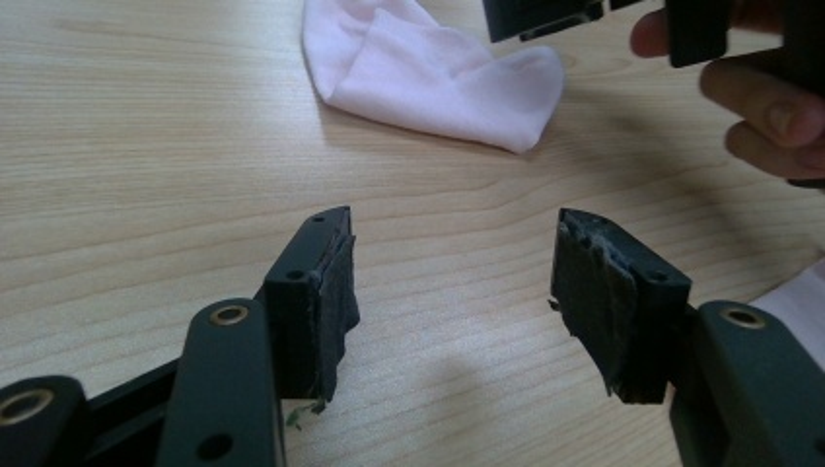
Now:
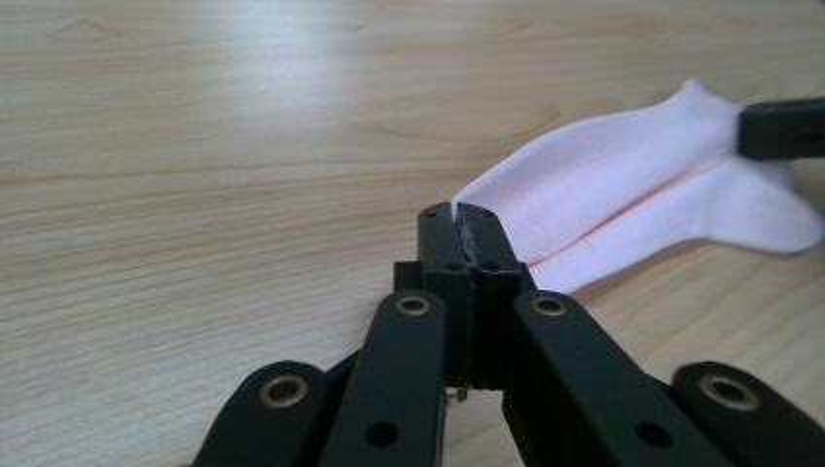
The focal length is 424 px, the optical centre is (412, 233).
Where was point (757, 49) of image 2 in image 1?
hidden
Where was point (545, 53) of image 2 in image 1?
hidden
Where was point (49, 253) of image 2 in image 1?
[137, 70]
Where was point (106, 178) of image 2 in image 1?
[176, 39]
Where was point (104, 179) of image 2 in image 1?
[175, 40]
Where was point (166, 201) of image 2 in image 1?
[217, 57]
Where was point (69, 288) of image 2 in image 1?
[149, 89]
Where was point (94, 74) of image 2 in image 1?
out of view
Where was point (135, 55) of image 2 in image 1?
out of view
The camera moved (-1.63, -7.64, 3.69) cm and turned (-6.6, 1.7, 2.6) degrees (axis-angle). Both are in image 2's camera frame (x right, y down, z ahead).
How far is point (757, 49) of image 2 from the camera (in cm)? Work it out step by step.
Same point in image 1: hidden, so can't triangulate
Depth ≈ 29.8 cm
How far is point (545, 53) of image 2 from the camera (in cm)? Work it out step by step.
Same point in image 1: hidden, so can't triangulate
Depth ≈ 21.7 cm
